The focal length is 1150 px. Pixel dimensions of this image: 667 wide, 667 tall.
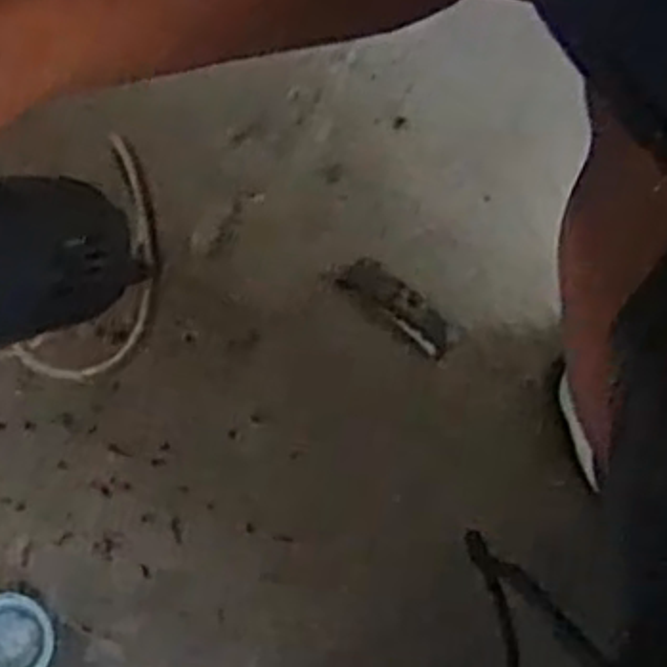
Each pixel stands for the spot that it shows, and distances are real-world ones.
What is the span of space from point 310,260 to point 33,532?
27.4 centimetres

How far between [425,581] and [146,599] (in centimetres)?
19.2

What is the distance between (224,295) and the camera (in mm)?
831

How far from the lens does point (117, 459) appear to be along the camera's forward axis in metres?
0.800

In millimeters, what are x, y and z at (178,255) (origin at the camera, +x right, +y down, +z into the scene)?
(-113, -57, 841)

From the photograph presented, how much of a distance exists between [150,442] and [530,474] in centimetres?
26.4

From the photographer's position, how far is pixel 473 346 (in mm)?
806

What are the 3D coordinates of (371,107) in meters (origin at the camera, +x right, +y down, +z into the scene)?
(0.028, -0.164, 0.847)

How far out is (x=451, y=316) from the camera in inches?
32.10

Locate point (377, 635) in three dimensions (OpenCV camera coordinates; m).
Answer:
(0.030, 0.204, 0.770)

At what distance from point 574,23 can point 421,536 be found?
46.6 cm

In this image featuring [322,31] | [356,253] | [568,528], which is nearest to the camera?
[322,31]

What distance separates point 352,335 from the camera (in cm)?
81.6

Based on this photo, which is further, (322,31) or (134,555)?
(134,555)

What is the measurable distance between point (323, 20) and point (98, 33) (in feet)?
0.303

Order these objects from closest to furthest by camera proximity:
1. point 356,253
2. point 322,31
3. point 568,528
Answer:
point 322,31, point 568,528, point 356,253

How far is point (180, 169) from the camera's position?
0.854 meters

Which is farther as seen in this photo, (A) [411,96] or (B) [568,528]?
(A) [411,96]

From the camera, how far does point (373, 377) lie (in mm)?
808

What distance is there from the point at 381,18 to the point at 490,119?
1.261 ft

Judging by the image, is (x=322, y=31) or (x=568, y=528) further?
(x=568, y=528)

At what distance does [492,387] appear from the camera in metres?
0.801

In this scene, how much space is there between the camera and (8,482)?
79.6cm
